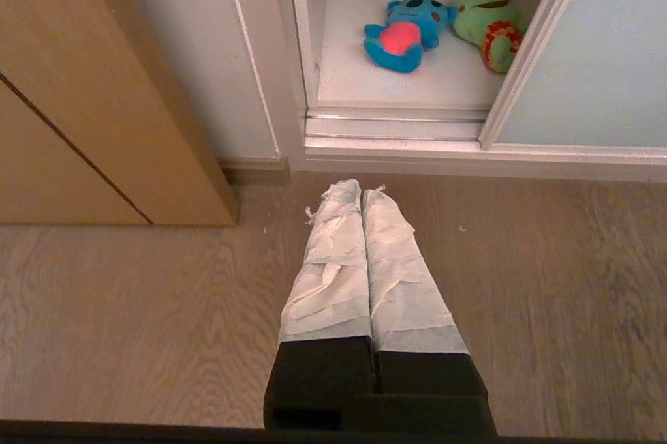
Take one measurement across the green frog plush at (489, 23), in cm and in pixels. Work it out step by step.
Actual size ≈ 10.5 cm
Endpoints: (471, 42), (512, 2)
Apparent size = √((512 − 471)² + (42 − 2)²) = 57 px
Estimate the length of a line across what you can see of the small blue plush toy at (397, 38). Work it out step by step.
Actual size ≈ 16.1 cm
Endpoints: (375, 63), (434, 0)
Apparent size = √((434 − 375)² + (63 − 0)²) = 86 px
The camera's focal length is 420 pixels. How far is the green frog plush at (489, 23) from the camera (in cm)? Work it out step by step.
Depth = focal length × actual size ÷ apparent size = 420 × 10.5 ÷ 57 = 77.4 cm
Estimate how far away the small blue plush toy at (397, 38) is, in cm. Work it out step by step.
Depth = focal length × actual size ÷ apparent size = 420 × 16.1 ÷ 86 = 78.6 cm
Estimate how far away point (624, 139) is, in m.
0.747
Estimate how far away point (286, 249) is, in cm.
79.5
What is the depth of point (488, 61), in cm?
80.6
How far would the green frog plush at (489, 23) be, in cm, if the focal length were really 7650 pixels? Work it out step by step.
Depth = focal length × actual size ÷ apparent size = 7650 × 10.5 ÷ 57 = 1409.2 cm
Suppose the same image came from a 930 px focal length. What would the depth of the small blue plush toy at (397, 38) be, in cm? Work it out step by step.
Depth = focal length × actual size ÷ apparent size = 930 × 16.1 ÷ 86 = 174.1 cm
